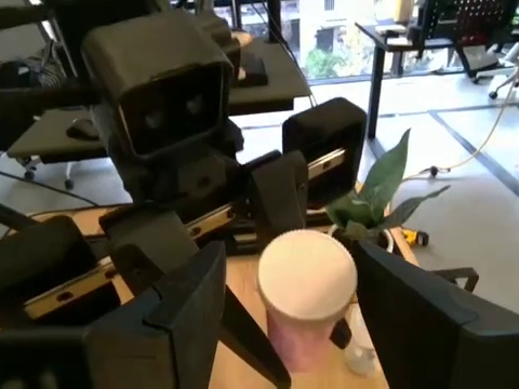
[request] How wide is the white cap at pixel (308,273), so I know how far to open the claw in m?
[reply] 0.027m
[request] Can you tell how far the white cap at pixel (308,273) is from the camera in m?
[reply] 0.096m
